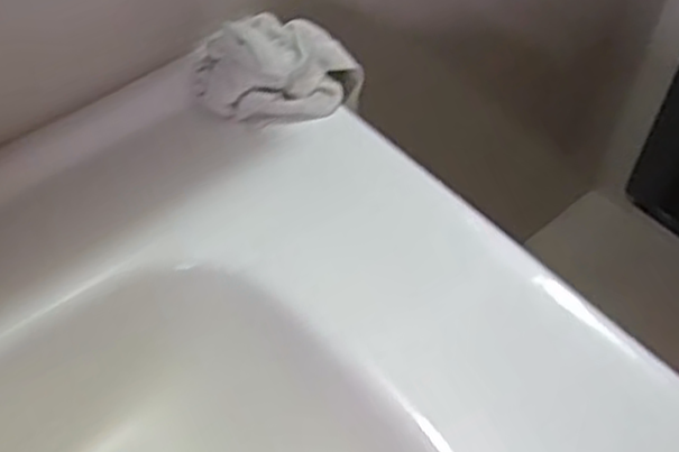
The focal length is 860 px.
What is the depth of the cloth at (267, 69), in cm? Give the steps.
Opposite edges: (193, 64), (364, 76)
Actual span: about 13.2 cm
Span in the image = sqrt((364 - 193)^2 + (76 - 64)^2) = 171 px
Distance from the camera = focal length * actual span / span in the image = 860 * 13.2 / 171 = 66.4 cm
